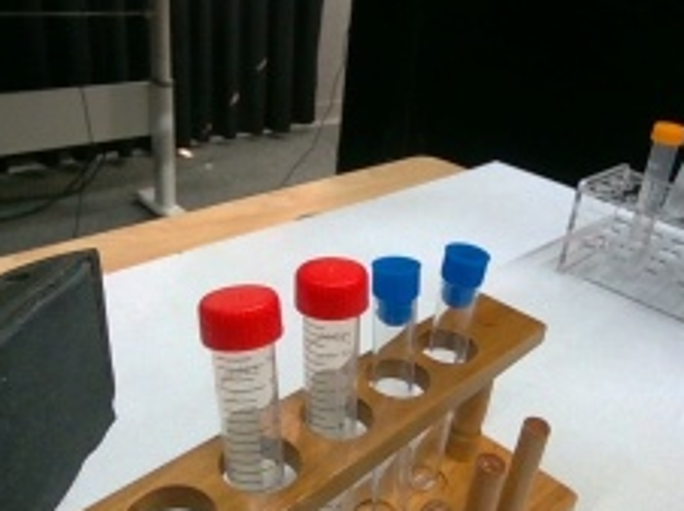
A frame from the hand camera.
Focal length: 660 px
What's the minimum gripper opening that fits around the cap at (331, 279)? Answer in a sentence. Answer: It's about 0.8 in across.
